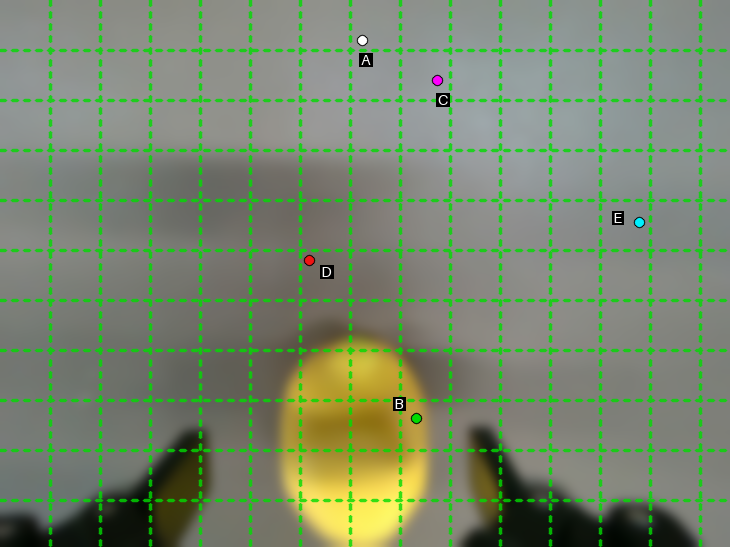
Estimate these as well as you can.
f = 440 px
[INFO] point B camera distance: 17.9 centimeters
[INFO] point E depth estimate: 19.4 centimeters
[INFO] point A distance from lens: 17.6 centimeters
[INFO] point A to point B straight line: 15.4 centimeters
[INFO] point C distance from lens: 17.9 centimeters
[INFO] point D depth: 20.1 centimeters
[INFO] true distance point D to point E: 14.8 centimeters
